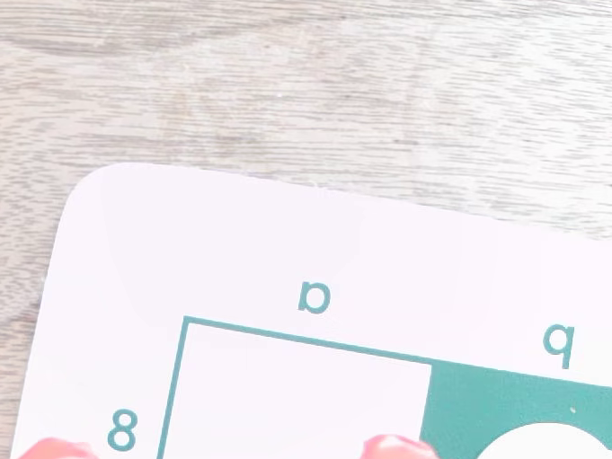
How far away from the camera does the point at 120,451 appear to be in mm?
164

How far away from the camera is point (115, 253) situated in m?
0.170

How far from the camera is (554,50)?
0.176 meters

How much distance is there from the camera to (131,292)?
168mm

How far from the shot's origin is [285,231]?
0.170 metres

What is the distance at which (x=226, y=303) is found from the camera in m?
0.168

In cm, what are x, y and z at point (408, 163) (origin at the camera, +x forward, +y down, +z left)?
(17.3, -1.0, -1.6)

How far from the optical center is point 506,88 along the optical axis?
0.175 meters

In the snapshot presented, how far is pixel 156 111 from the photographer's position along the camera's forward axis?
0.175 m

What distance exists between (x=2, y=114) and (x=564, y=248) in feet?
0.303

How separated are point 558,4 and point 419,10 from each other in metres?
0.024

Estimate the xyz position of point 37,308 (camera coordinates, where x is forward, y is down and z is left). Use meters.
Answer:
(0.169, 0.012, 0.042)

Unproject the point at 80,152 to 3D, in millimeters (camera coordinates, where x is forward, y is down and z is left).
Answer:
(174, -12, 36)

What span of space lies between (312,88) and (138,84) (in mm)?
28

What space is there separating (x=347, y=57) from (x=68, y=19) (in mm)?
46

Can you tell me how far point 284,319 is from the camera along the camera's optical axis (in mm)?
167

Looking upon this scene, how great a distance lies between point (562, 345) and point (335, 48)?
59 mm
